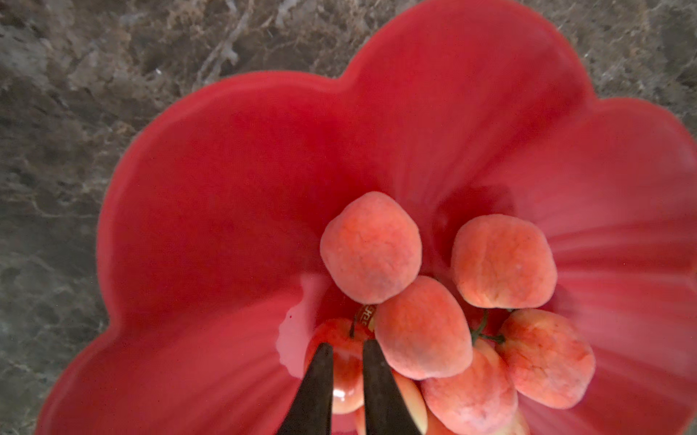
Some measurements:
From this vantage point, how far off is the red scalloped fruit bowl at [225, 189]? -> 76 mm.
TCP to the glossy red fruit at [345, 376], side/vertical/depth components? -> Left: 1 mm, down: 18 mm and forward: 4 mm.
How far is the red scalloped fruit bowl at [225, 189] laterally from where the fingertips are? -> Left: 38 mm.
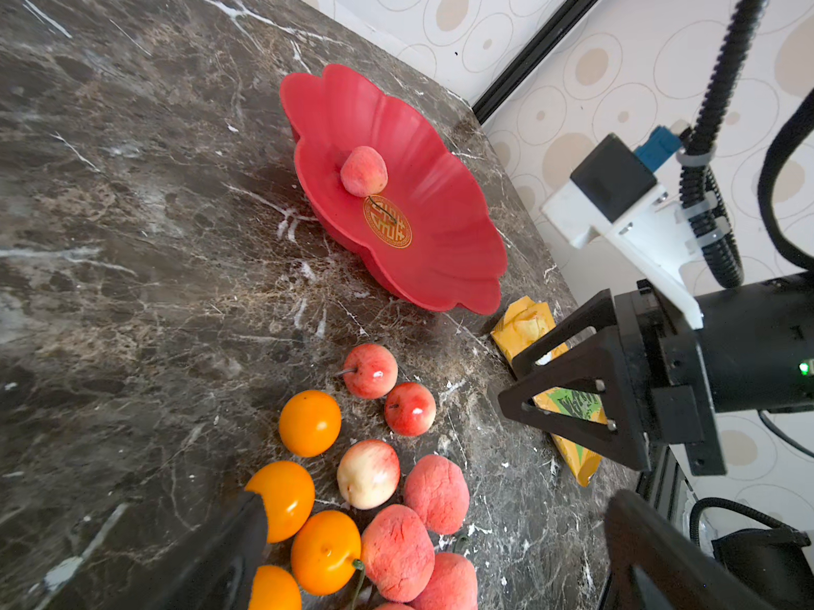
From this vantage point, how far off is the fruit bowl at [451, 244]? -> 401 mm.
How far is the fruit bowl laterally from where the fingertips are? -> Right: 21 mm.
